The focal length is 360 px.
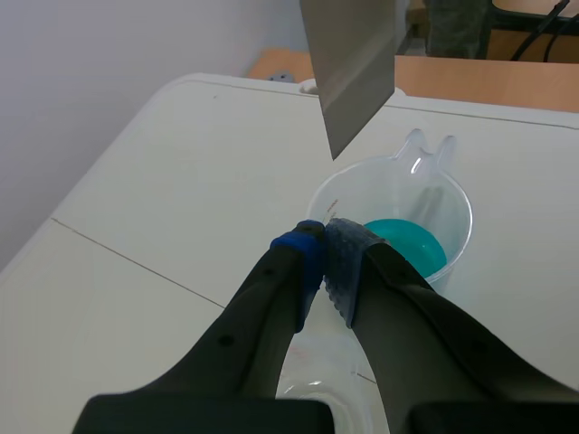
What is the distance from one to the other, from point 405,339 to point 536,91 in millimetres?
663

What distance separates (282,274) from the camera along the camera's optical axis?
0.309 ft

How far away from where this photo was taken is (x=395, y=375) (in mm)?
88

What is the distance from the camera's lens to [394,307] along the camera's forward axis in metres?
0.09

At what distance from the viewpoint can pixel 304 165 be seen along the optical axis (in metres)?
0.37

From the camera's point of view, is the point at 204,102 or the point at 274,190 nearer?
the point at 274,190

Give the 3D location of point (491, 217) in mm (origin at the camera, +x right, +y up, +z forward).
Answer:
(157, 5, 279)

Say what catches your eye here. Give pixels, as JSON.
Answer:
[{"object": "plate", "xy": [349, 67]}, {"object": "blue beaker", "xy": [407, 231]}]

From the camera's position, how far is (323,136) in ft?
1.26

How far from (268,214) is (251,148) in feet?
0.32

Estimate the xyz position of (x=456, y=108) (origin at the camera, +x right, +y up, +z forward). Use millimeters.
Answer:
(162, 115, 350)

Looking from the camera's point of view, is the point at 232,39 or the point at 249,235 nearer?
the point at 249,235

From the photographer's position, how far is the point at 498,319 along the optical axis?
0.24 metres

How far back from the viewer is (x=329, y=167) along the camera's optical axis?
14.05 inches

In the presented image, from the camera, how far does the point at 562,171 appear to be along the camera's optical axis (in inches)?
11.08

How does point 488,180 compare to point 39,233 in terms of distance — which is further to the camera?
point 39,233

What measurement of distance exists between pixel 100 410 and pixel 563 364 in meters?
0.26

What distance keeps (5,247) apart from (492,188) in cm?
64.7
